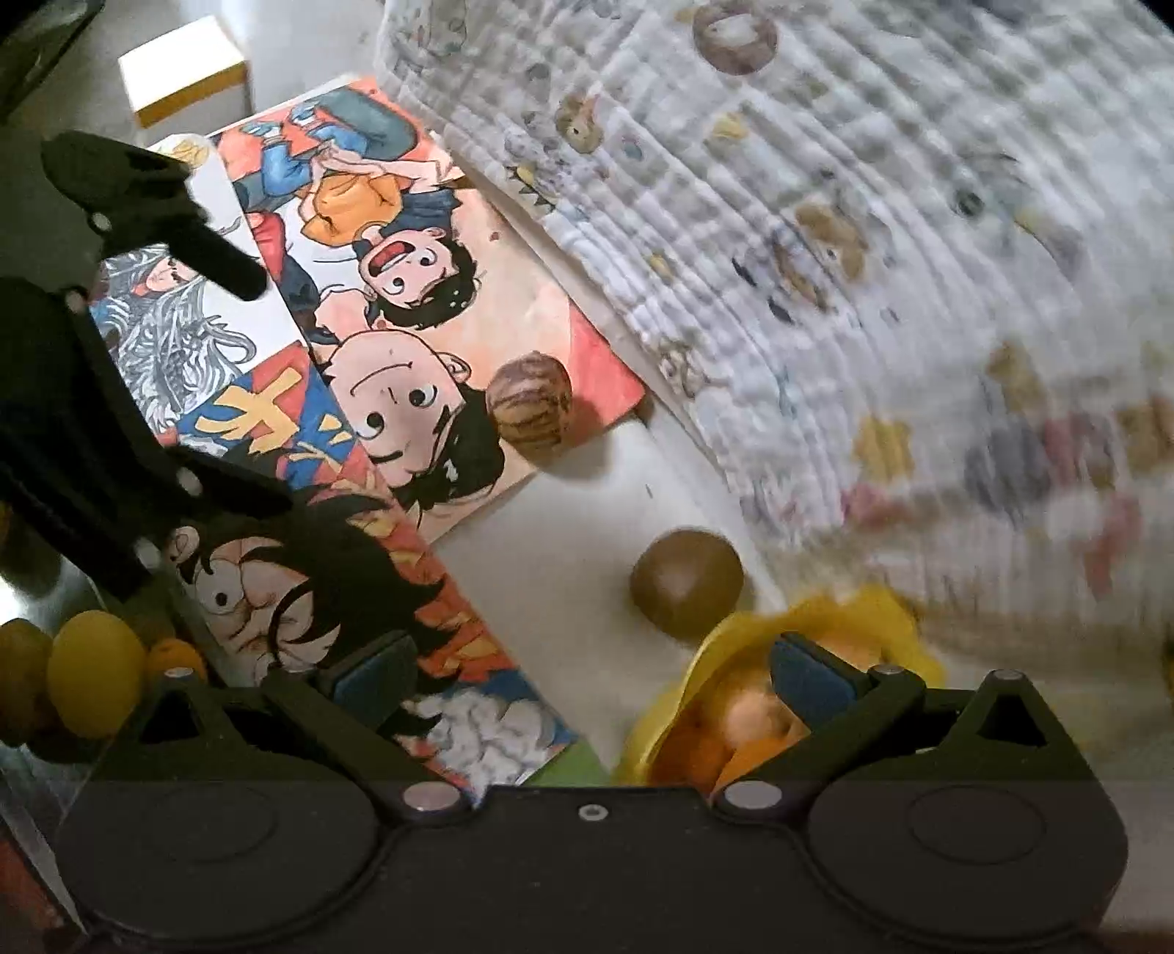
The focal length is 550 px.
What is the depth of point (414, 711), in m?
0.25
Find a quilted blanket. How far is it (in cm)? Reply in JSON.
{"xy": [843, 219], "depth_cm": 15.4}
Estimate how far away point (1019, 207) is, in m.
0.10
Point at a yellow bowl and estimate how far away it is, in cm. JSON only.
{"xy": [704, 660], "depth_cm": 19.9}
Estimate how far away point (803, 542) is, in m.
0.25
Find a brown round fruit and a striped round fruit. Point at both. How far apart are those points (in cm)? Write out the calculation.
Brown round fruit: pixel (686, 583), depth ≈ 27.5 cm
Striped round fruit: pixel (529, 404), depth ≈ 26.9 cm
Difference in the image plane ≈ 11.9 cm
Depth difference = 27.5 − 26.9 = 0.6 cm
Straight-line distance = √(difference in the image plane² + depth difference²) = √(11.9² + 0.6²) = 11.9 cm
